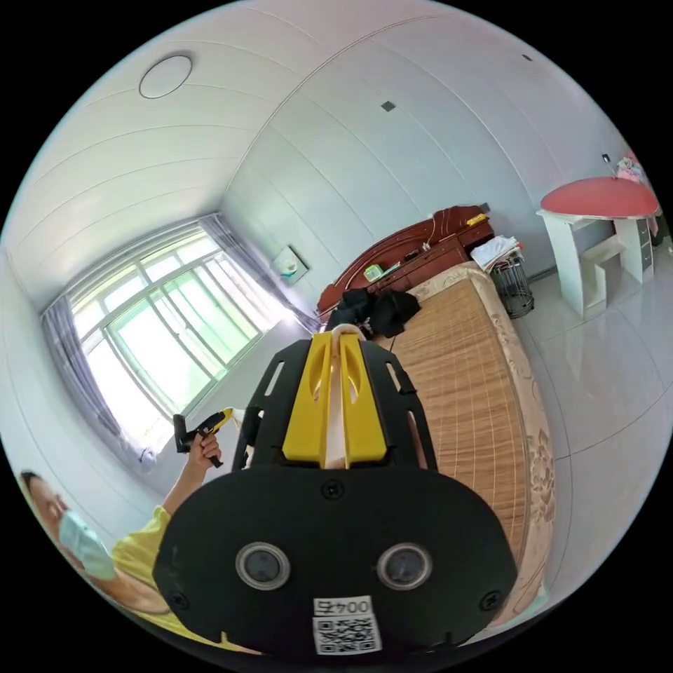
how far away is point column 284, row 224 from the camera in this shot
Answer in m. The camera is 2.325 metres from point column 284, row 224.
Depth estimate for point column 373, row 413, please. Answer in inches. 2.8 inches from the camera.
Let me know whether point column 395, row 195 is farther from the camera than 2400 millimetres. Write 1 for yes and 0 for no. 0
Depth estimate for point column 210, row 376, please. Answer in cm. The depth is 205.7 centimetres.
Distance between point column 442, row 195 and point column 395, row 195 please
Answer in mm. Somewhere around 489 millimetres.
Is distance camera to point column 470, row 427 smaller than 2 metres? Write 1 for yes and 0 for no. 1
